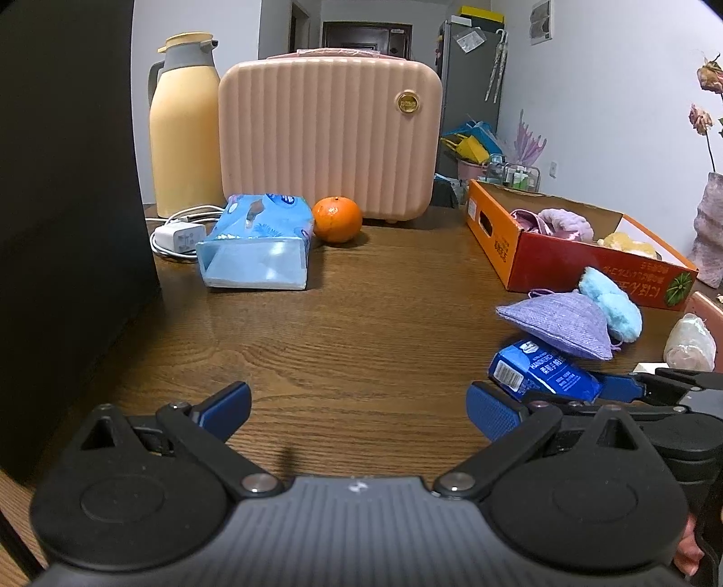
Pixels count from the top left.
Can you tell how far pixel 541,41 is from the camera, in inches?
59.0 inches.

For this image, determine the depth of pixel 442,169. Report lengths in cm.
285.6 centimeters.

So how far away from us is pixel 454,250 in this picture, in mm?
423 millimeters.

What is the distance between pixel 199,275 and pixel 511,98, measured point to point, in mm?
2821 millimeters.

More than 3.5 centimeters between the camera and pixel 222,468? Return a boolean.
True

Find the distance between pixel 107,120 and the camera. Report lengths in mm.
185 millimeters.

